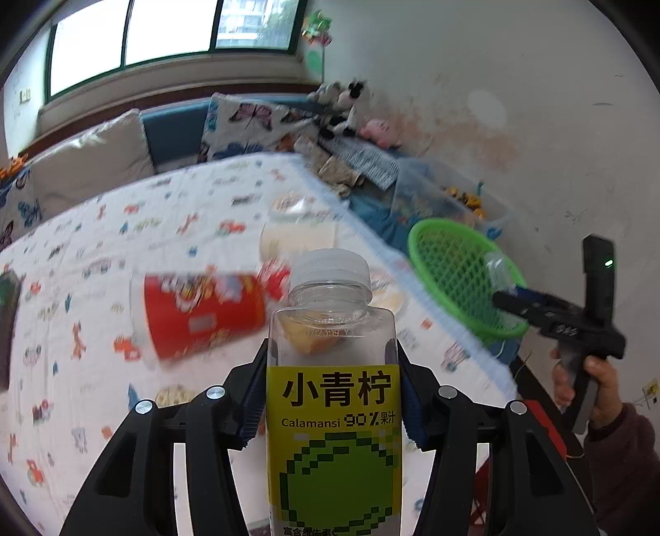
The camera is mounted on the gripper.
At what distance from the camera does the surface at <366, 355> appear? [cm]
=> About 9 cm.
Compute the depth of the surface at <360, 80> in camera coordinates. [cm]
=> About 102 cm.
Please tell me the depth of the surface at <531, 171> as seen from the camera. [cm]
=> About 66 cm.
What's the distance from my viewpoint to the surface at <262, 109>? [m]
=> About 0.97 m.
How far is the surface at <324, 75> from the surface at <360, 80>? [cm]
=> About 48 cm.
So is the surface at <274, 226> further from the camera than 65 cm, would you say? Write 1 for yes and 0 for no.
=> 0
